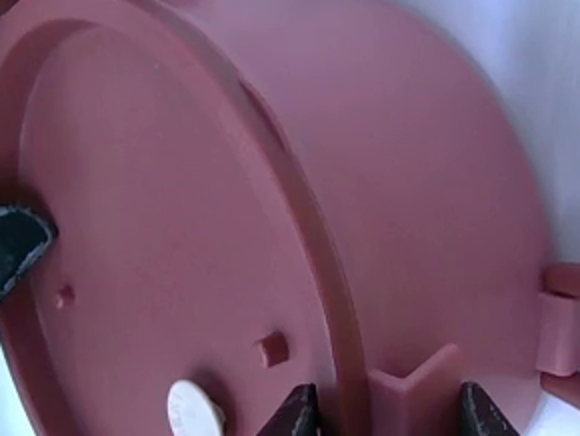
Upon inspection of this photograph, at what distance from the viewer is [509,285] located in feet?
0.489

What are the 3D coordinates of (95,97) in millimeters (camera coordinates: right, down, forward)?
(-44, -27, 191)

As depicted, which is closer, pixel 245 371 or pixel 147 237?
pixel 245 371

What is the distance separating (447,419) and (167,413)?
9.1 cm

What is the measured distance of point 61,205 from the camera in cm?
21.6

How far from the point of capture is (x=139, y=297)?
0.642 feet

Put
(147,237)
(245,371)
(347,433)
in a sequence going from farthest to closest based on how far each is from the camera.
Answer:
(147,237)
(245,371)
(347,433)

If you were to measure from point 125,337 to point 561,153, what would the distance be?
0.117 meters

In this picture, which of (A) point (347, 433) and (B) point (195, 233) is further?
(B) point (195, 233)

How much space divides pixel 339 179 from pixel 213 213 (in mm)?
40

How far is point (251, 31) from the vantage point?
0.474ft

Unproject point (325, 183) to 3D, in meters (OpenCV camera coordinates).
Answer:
(0.006, -0.006, 0.131)

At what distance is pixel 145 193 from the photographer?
18.4 centimetres

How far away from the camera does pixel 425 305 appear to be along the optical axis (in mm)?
135

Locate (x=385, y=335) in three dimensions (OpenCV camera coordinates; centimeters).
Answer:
(1.6, 1.9, 12.8)

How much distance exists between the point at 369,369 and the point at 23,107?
0.129 meters

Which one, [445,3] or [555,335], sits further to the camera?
[445,3]

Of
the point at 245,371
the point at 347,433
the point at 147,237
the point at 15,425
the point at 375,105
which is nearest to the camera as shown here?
the point at 347,433

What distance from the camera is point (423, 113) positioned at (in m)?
0.150

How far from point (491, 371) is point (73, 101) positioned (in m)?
0.118

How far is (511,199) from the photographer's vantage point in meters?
0.154

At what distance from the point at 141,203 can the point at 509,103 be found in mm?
86

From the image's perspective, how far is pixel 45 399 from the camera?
0.236 metres
